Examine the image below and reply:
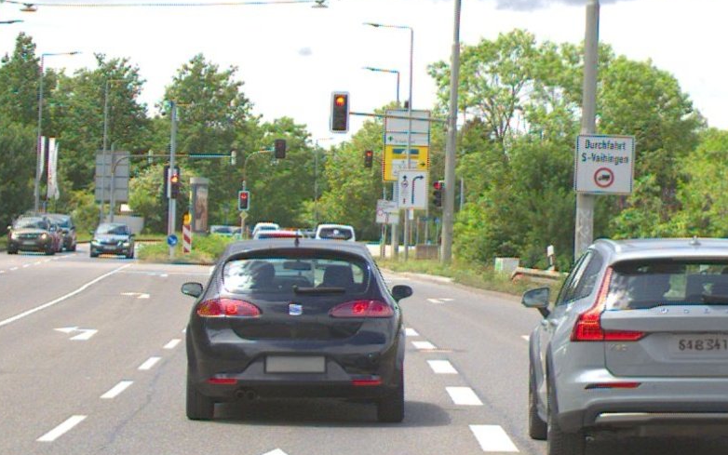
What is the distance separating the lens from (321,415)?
85.3 ft

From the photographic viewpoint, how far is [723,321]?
19027 mm

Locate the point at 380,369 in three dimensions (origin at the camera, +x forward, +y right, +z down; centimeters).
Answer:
(2405, 12, 106)

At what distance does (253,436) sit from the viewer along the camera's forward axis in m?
23.6

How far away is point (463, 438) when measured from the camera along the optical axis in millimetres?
23499

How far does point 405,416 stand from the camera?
26216 mm

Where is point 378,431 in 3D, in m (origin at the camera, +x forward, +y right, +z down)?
(24.15, 0.11, 1.53)

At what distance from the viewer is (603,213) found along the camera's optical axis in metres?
72.5

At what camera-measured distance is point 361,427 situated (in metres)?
24.8

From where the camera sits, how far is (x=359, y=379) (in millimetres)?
24053

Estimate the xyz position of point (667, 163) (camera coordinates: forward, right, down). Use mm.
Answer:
(67538, 6418, -1343)

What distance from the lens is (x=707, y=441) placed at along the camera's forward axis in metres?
19.3
